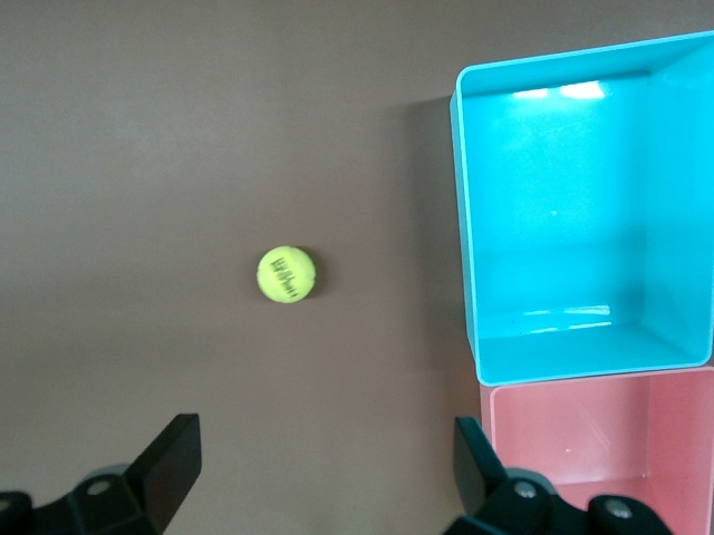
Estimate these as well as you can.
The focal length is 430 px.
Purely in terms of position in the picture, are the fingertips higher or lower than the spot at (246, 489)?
Higher
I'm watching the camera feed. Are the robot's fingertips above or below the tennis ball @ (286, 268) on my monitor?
Below
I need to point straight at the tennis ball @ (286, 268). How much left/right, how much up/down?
Left 6.9 centimeters / up 2.3 centimeters
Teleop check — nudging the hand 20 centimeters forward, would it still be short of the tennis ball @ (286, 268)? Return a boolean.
True
